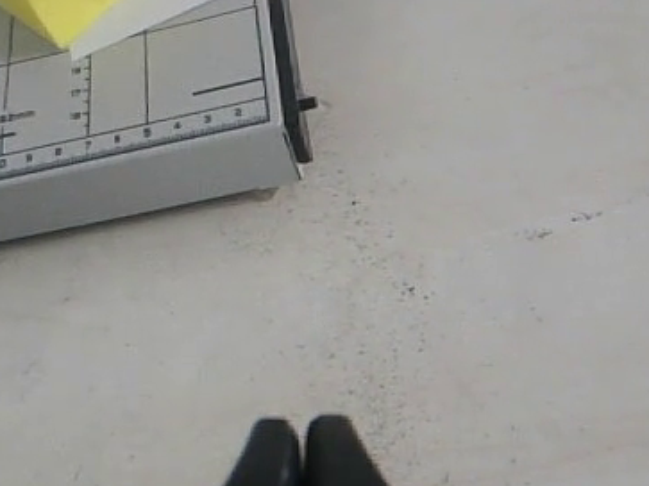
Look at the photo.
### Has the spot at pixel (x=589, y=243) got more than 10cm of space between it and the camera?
Yes

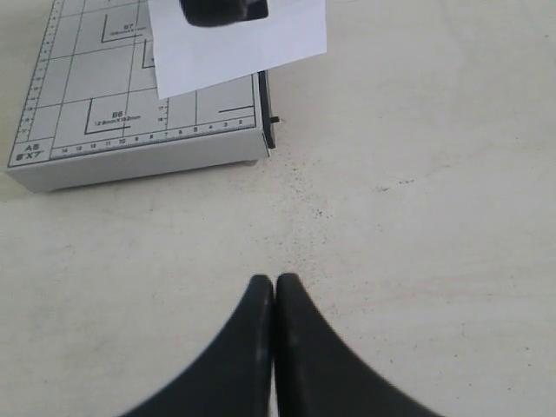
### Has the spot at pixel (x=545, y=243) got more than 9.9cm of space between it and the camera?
Yes

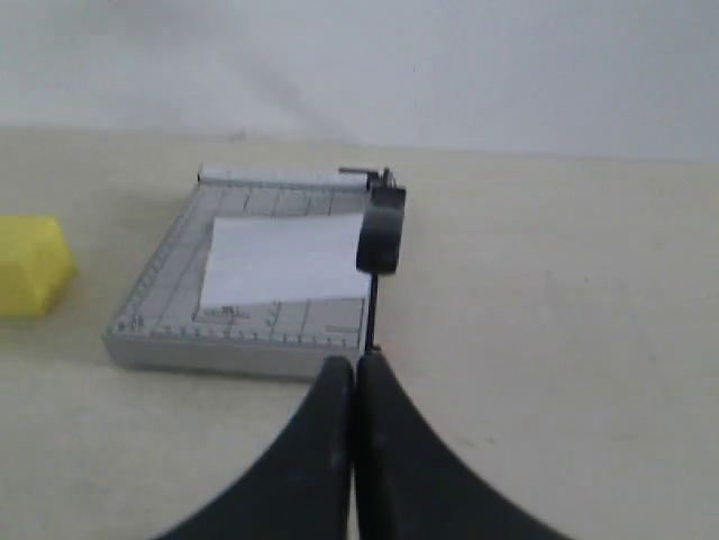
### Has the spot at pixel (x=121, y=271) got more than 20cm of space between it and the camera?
Yes

